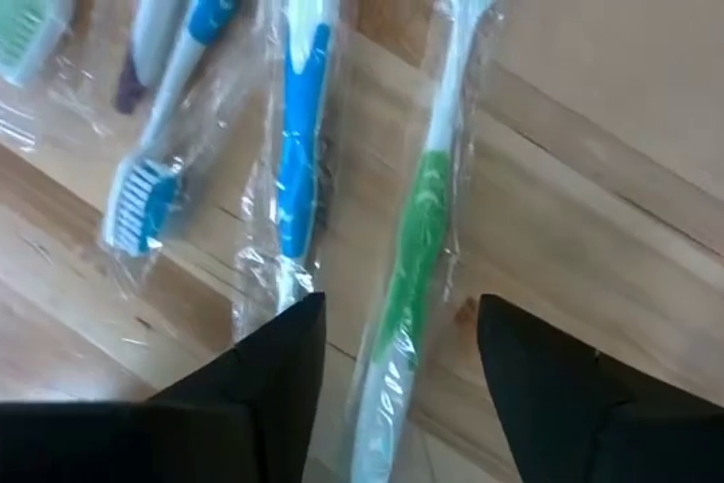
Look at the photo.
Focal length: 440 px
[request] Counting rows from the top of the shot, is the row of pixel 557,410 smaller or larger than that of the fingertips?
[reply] larger
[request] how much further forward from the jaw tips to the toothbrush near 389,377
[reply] around 1.4 cm
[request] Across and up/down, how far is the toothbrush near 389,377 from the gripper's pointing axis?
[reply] left: 0.4 cm; down: 2.7 cm
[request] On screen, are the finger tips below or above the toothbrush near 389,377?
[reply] above
